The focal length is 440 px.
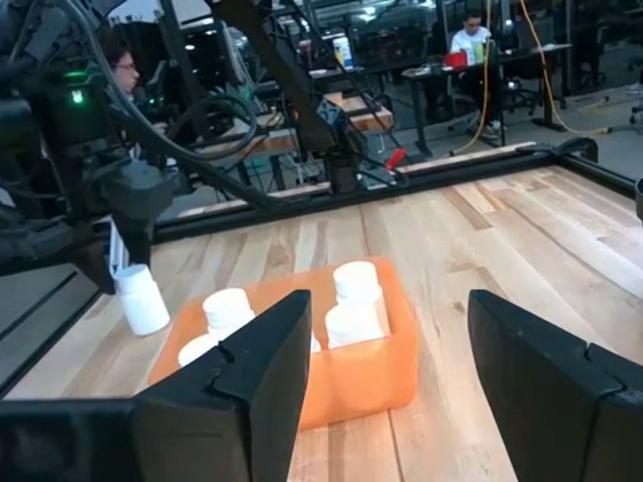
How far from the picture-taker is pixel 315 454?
28.8 cm

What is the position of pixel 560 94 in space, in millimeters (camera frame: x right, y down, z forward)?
(2118, -1299, 3668)

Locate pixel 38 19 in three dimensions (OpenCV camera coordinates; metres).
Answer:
(-0.229, -0.180, 0.371)

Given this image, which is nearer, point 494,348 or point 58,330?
point 494,348

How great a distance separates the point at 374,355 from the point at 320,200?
0.51m

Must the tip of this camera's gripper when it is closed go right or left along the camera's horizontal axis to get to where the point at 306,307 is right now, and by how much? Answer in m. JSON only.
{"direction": "left", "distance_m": 0.023}

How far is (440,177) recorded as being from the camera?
0.74 metres

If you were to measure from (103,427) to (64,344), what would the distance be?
0.56 metres

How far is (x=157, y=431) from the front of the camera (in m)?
0.04

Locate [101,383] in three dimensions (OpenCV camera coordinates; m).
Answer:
(-0.205, 0.134, 0.424)

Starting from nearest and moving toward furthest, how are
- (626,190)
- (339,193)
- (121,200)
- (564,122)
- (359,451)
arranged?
(359,451) < (121,200) < (626,190) < (339,193) < (564,122)

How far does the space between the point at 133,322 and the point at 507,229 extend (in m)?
0.45

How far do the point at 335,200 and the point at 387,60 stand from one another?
3.30 m

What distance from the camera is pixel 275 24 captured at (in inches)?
23.31

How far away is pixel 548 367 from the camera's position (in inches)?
2.71

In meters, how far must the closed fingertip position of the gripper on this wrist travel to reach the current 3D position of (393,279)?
0.25

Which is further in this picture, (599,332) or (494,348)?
(599,332)

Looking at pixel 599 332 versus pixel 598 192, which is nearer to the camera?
pixel 599 332

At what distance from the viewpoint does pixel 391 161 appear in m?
0.80

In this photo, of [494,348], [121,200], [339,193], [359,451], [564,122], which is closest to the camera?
[494,348]

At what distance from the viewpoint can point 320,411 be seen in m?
0.30

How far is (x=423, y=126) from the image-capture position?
364.3cm

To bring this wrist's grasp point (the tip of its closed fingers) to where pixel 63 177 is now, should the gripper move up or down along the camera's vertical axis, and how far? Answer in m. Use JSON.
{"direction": "up", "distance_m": 0.076}

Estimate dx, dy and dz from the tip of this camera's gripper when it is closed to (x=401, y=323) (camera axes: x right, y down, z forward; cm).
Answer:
(3.8, 4.1, 20.3)

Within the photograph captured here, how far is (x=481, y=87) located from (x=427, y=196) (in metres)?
3.32

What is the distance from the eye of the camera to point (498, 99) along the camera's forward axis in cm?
342.9

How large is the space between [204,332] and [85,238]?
0.15 metres
